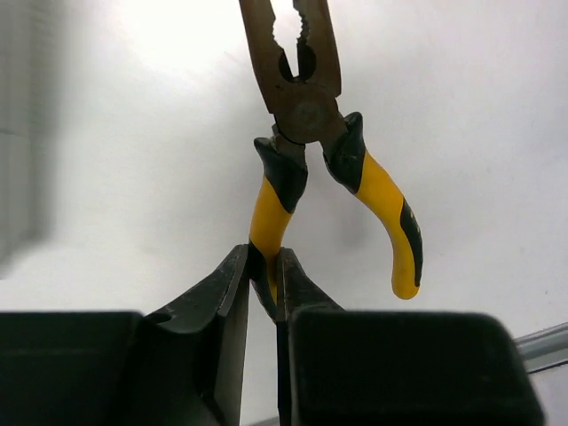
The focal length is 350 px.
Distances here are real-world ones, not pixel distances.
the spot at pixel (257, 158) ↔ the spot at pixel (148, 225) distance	88 millimetres
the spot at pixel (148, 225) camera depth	236 millimetres
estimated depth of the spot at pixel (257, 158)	219 millimetres
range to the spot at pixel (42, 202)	225 millimetres
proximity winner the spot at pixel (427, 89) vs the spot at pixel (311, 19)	The spot at pixel (311, 19)
